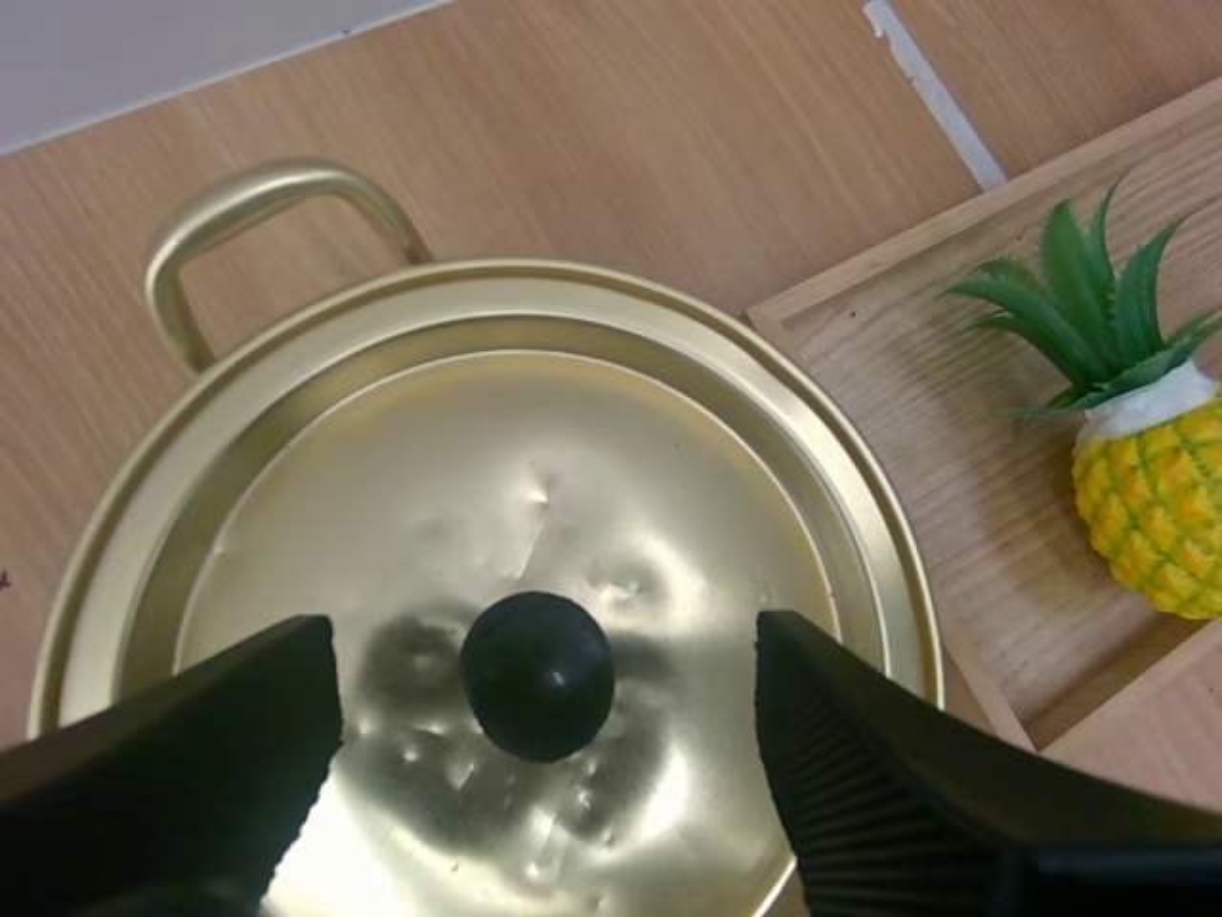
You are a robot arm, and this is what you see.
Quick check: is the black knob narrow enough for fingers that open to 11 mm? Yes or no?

No

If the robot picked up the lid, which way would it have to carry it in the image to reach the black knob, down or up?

Down

